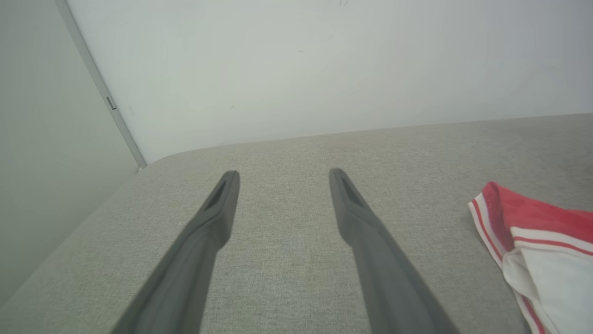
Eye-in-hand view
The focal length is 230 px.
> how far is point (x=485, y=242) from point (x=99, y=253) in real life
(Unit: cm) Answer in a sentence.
From point (x=99, y=253) to point (x=485, y=242) it is 43.2 cm.
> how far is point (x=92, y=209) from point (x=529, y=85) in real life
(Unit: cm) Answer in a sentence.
From point (x=529, y=85) to point (x=92, y=209) it is 120.4 cm.
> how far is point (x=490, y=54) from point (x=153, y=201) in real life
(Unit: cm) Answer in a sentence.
From point (x=153, y=201) to point (x=490, y=54) it is 81.2 cm.
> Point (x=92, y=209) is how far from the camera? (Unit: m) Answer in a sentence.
The range from the camera to point (x=92, y=209) is 0.566 m.
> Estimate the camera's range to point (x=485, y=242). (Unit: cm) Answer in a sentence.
The camera sees point (x=485, y=242) at a depth of 21.1 cm.
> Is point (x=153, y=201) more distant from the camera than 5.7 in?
Yep
